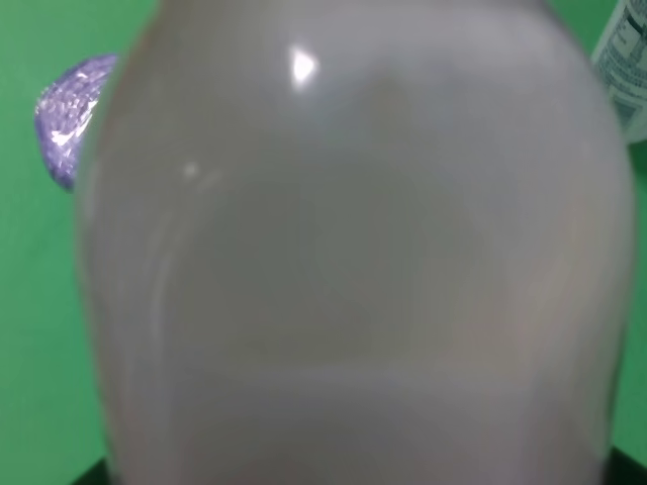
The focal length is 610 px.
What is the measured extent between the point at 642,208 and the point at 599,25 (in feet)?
0.37

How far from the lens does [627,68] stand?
26.8cm

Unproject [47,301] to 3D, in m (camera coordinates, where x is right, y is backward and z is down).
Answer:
(-0.143, -0.322, 0.028)

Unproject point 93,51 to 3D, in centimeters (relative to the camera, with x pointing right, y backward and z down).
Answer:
(-14.2, -38.5, -12.3)

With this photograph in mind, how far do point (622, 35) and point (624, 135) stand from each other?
6.6 cm

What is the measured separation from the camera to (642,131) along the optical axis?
0.30m

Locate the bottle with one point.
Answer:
[354, 254]

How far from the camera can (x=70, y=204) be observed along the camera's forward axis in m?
0.35

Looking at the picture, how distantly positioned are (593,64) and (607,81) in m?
0.01

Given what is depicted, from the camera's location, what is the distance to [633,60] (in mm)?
261

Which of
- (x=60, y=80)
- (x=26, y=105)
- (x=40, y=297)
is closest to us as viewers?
(x=60, y=80)

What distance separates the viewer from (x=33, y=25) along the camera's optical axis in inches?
15.75

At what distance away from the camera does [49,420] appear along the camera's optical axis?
0.29 m

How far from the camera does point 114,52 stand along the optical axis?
15.09 inches

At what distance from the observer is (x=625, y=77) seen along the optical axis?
272 millimetres

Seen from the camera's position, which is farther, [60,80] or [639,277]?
[639,277]

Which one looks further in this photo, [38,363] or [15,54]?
[15,54]
